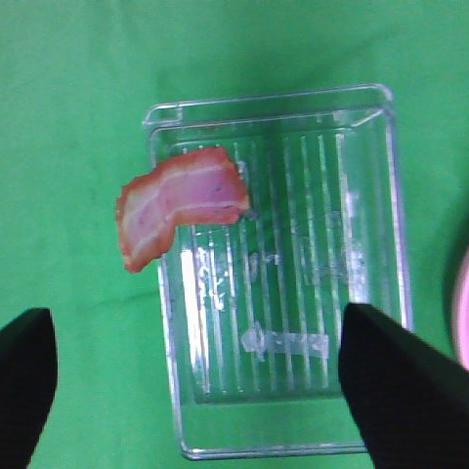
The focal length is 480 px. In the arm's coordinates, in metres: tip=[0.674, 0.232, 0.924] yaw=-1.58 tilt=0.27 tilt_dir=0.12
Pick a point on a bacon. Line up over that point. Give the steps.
Bacon: pixel (196, 188)
Going straight down, the gripper lands at: (200, 233)
Offset right in the image ≈ -0.003 m
Offset up in the image ≈ 0.029 m
Image right, in the arm's axes = (cos(yaw), sin(yaw)) = (cos(-1.58), sin(-1.58)) = (-0.009, -1.000)
Image up, in the arm's axes = (-sin(yaw), cos(yaw)) = (1.000, -0.009)
Move = offset right * image right + offset up * image up = -0.003 * (-0.009, -1.000) + 0.029 * (1.000, -0.009) = (0.029, 0.003) m
Goal = tip + move = (0.674, 0.232) + (0.029, 0.003) = (0.703, 0.235) m
Distance to move = sqrt(0.029^2 + 0.003^2) = 0.029 m
Lined up before the move (within 0.02 m)? 0.029 >= 0.02, so no
